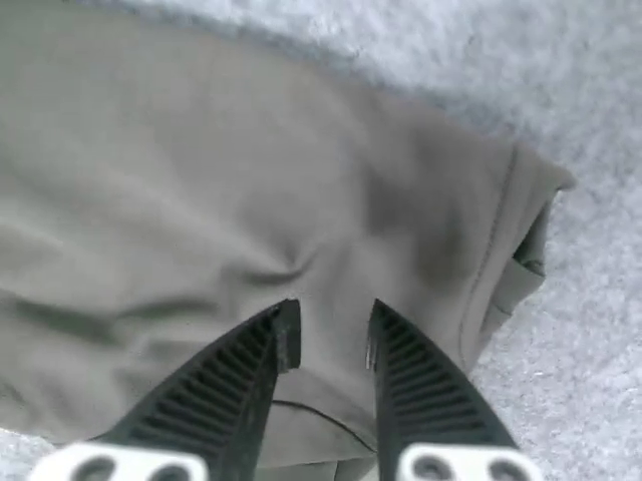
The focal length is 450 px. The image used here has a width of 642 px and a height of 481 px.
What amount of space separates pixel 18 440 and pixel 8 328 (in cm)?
8.2

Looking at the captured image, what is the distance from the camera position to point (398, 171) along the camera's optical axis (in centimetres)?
14.4

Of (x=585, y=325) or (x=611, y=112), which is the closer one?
(x=611, y=112)

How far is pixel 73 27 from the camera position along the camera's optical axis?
0.130m

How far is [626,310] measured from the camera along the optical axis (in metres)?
0.178

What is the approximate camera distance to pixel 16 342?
170mm

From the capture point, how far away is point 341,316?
163 millimetres

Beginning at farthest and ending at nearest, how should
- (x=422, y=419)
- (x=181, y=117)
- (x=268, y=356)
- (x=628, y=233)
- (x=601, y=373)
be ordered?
(x=601, y=373)
(x=628, y=233)
(x=181, y=117)
(x=268, y=356)
(x=422, y=419)

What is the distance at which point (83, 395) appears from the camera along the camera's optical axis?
0.178 metres

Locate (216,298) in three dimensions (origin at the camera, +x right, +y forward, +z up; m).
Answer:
(-0.041, 0.162, -0.020)

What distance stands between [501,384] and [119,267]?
0.159m

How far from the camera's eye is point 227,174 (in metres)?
0.144

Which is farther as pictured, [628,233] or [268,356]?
[628,233]

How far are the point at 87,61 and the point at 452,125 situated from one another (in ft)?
0.365

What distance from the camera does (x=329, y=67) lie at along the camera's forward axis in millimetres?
142

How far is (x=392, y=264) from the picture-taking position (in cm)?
15.3

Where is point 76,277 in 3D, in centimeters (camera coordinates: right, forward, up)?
(-8.9, 16.0, -1.3)

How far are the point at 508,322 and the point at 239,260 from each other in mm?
108

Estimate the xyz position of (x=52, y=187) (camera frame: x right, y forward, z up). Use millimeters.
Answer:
(-90, 146, 17)

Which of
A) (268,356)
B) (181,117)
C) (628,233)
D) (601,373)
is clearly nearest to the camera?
(268,356)

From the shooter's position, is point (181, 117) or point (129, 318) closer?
point (181, 117)

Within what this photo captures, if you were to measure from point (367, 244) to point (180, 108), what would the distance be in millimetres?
72
